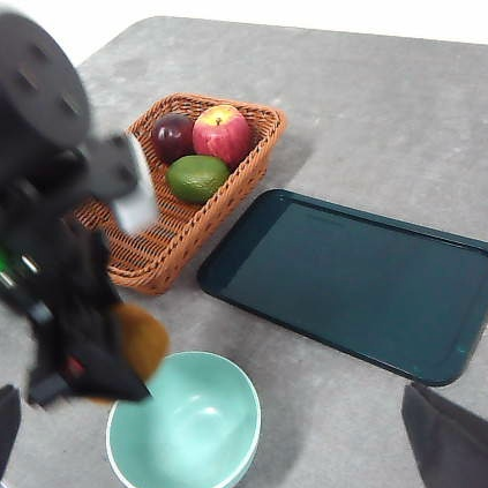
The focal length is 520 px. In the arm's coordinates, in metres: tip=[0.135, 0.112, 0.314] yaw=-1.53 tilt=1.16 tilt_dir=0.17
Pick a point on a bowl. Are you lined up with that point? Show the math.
Bowl: at (182, 444)
Going straight down, the gripper lands: below the image
Gap right in the image ≈ -0.103 m
Gap up in the image ≈ 0.138 m
Image right, in the arm's axes = (cos(yaw), sin(yaw)) = (cos(-1.53), sin(-1.53)) = (0.041, -0.999)
Image up, in the arm's axes = (-sin(yaw), cos(yaw)) = (0.999, 0.041)
Move = gap right × image right + gap up × image up = -0.103 × (0.041, -0.999) + 0.138 × (0.999, 0.041) = (0.134, 0.109) m
Goal = tip + move = (0.135, 0.112) + (0.134, 0.109) = (0.269, 0.221) m
Distance to move = √(0.134² + 0.109²) = 0.173 m
Lined up (within 0.02 m)? 0.173 ≥ 0.02, so no
